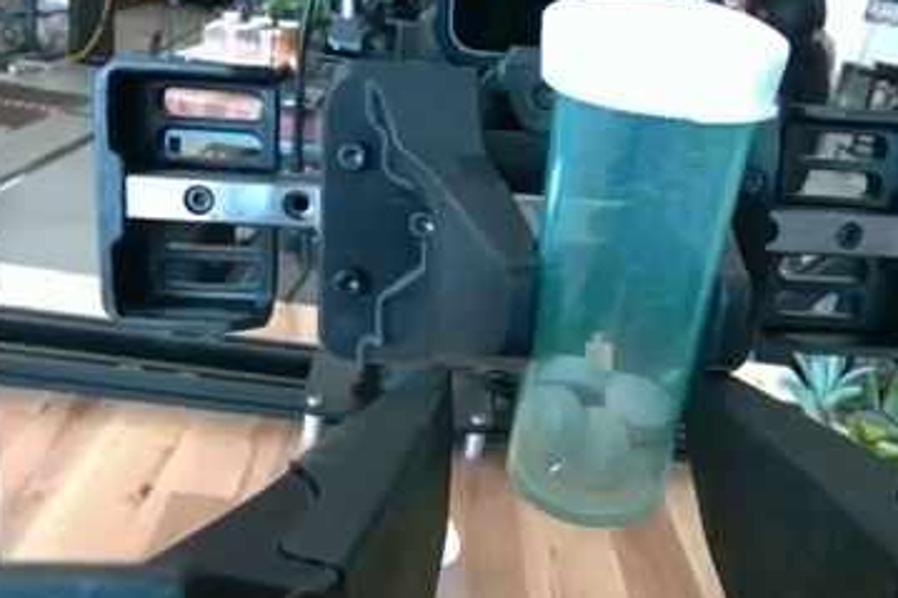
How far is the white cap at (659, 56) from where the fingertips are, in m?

~0.048 m

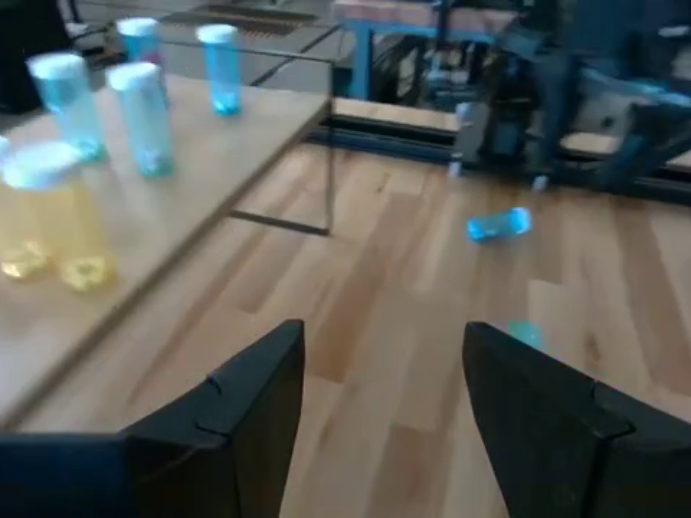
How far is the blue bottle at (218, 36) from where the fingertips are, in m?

~0.308 m

